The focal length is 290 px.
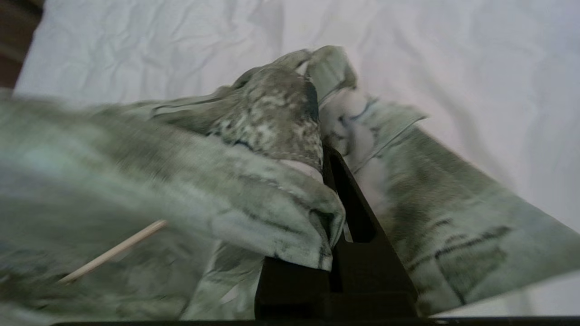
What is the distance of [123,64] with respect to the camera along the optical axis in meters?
0.515

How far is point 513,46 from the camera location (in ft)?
1.000

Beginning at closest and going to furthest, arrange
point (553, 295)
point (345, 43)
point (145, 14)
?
point (553, 295)
point (345, 43)
point (145, 14)

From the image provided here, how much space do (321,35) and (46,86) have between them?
0.553 meters

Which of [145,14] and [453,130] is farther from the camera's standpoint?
[145,14]

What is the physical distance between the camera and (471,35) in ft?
1.053

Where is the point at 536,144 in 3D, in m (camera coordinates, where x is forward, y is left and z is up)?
(0.283, -0.242, 0.019)

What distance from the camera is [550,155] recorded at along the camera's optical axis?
27.8 centimetres

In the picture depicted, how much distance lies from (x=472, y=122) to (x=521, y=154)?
0.054 m

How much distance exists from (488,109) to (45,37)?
801 mm

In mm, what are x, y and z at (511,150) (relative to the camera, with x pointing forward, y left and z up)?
(290, -223, 14)

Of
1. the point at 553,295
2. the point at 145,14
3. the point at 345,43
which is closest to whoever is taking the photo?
the point at 553,295

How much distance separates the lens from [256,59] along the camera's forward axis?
42.7 centimetres

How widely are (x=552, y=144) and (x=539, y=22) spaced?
0.130 m

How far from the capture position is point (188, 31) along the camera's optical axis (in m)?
0.481

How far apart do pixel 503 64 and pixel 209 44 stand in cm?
39.6

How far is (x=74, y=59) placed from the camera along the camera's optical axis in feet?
1.838

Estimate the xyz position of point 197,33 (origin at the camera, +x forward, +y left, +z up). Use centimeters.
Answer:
(47.5, 15.1, 21.3)

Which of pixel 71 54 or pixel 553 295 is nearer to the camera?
pixel 553 295

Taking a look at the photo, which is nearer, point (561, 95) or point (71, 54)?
point (561, 95)

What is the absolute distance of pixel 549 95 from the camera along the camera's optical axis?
0.940 ft

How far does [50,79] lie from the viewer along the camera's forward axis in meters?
0.574

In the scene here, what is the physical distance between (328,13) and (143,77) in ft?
1.053
